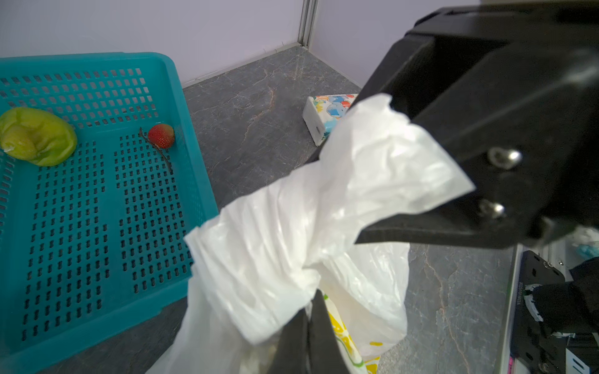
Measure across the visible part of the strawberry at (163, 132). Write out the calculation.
Physical size ≈ 3.7 cm
Edge pixels: (156, 145), (168, 125)
Size in pixels = √((168 − 156)² + (145 − 125)²) = 23 px
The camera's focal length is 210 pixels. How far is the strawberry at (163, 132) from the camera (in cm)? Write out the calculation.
Depth = focal length × physical size ÷ size in pixels = 210 × 3.7 ÷ 23 = 33.8 cm
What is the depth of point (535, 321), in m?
0.33
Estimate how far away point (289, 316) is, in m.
0.07
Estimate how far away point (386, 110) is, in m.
0.06
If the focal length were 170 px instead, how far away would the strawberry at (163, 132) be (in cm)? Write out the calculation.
Depth = focal length × physical size ÷ size in pixels = 170 × 3.7 ÷ 23 = 27.3 cm
